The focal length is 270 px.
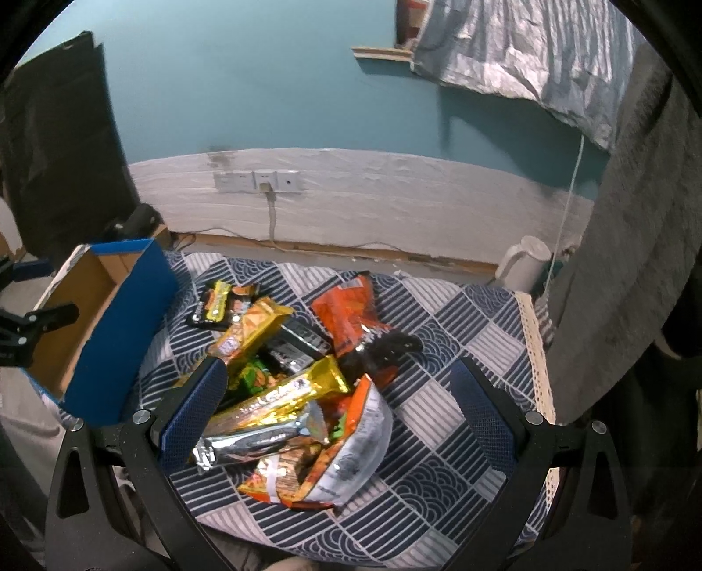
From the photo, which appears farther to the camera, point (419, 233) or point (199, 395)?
point (419, 233)

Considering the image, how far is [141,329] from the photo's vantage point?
12.96 inches

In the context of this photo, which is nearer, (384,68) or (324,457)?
(324,457)

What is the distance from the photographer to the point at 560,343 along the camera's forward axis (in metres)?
0.289

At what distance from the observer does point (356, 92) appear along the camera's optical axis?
0.614 metres

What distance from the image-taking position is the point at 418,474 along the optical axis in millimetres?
250

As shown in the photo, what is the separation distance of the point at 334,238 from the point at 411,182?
1.184 feet

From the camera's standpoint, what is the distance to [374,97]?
616 mm

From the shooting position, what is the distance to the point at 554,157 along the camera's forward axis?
23.02 inches

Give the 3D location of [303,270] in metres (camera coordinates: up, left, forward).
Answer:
(0.022, 0.060, 0.444)

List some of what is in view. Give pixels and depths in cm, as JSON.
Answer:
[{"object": "patterned bench", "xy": [443, 381], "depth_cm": 33.7}, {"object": "white kettle", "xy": [524, 263], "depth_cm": 71.4}]

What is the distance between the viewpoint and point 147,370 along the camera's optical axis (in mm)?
315

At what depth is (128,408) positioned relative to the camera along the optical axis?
0.879ft

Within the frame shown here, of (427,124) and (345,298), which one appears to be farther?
(427,124)

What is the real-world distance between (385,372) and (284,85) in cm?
77.6

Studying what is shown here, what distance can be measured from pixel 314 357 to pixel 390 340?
9.5 centimetres

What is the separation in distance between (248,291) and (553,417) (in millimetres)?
489

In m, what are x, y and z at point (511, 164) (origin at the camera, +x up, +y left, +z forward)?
(0.369, -0.530, 0.656)
